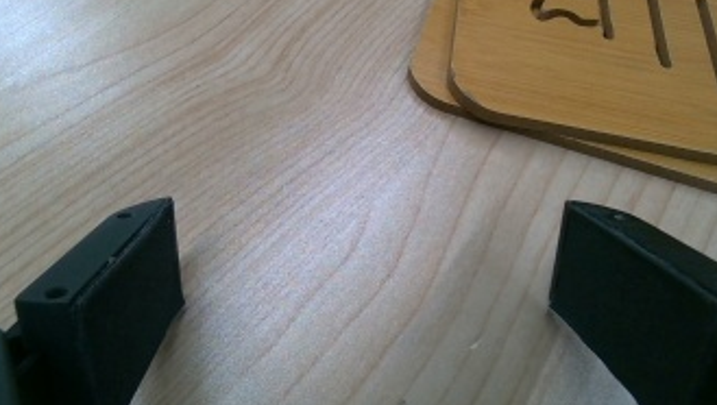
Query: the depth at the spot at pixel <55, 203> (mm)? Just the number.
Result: 105
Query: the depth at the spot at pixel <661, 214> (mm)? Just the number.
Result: 119
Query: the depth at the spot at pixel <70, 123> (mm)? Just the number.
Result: 116
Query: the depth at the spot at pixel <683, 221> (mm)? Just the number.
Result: 119
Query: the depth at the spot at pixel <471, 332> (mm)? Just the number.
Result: 101
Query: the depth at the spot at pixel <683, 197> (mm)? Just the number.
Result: 123
